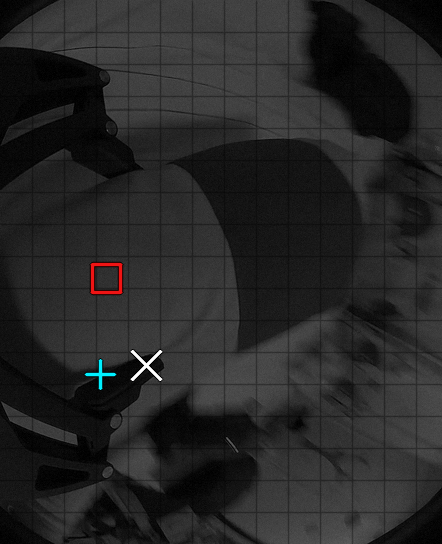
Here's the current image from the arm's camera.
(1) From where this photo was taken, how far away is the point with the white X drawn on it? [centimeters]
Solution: 9.4 cm
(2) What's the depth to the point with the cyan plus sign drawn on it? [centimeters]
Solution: 8.1 cm
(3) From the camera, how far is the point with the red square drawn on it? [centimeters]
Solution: 7.2 cm
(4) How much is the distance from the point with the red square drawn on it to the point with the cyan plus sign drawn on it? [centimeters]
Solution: 5.0 cm
